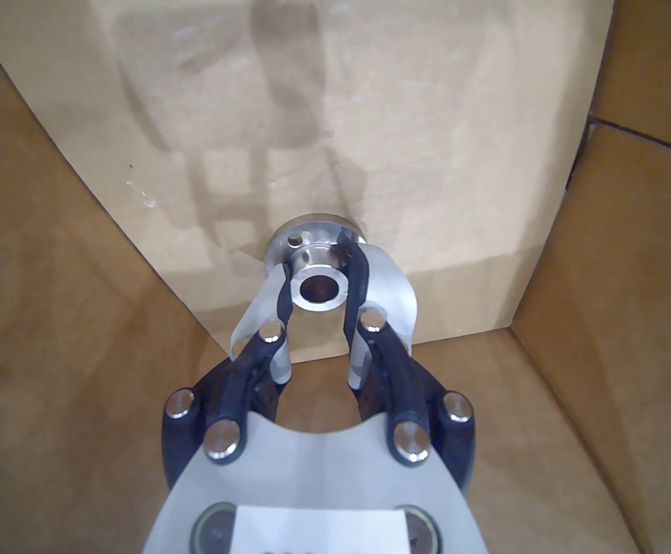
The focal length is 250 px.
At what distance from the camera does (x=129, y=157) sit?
3.72 inches

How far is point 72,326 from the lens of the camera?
0.091 m

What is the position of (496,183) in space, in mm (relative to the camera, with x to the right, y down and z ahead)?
(77, -39, 108)

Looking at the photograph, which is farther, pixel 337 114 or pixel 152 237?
pixel 152 237

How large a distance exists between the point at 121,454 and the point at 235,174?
125 mm

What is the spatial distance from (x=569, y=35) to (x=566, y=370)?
0.523 ft

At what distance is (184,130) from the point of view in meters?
0.089

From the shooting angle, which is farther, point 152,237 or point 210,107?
point 152,237

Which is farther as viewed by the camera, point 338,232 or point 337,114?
point 338,232

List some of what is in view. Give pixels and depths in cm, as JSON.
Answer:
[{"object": "metal hub", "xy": [310, 243], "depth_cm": 11.8}, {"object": "box", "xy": [446, 158], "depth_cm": 10.0}]

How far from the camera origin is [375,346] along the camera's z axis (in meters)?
0.083

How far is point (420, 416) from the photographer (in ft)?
0.201

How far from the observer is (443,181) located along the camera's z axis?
4.20 inches

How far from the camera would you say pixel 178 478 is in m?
0.058

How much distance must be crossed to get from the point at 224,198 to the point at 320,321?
0.098m

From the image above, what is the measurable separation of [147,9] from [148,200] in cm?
6.8

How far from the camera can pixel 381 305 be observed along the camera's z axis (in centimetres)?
9.6

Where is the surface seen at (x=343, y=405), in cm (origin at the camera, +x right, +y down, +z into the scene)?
(1.2, 9.4, 17.1)
